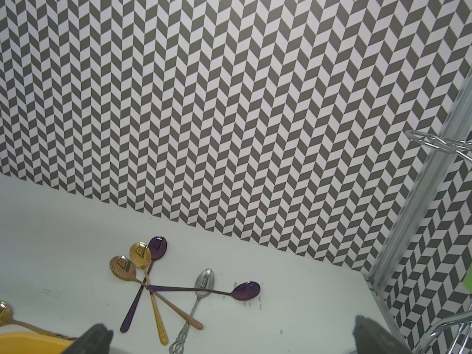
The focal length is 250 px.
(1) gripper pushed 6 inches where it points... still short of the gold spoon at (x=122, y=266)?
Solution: yes
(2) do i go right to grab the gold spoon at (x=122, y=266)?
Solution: no
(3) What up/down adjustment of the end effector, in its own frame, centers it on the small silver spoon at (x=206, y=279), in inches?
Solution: 11.3 inches down
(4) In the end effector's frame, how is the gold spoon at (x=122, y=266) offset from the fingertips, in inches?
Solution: 7.0 inches left, then 9.9 inches down, then 11.7 inches forward
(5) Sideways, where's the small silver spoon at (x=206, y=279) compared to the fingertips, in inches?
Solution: 0.7 inches left
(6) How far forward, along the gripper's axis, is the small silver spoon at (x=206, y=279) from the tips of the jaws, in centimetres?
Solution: 30.5 centimetres
